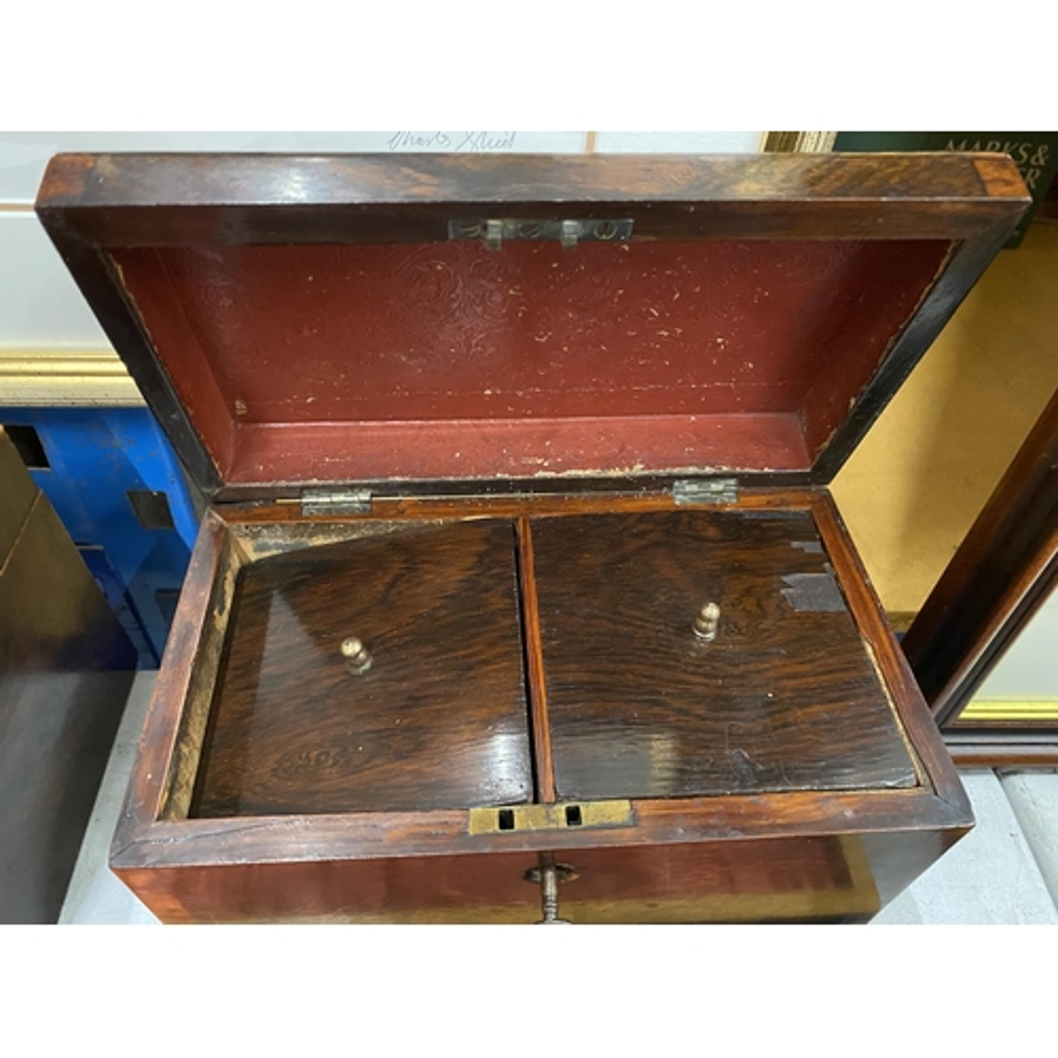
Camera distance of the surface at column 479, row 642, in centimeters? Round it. 35 cm
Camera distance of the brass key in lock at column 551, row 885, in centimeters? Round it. 31 cm
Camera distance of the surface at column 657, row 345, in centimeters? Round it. 35 cm
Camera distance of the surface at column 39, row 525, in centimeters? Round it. 39 cm
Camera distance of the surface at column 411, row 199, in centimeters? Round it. 27 cm
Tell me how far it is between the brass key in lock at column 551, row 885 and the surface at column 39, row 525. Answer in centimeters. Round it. 18 cm
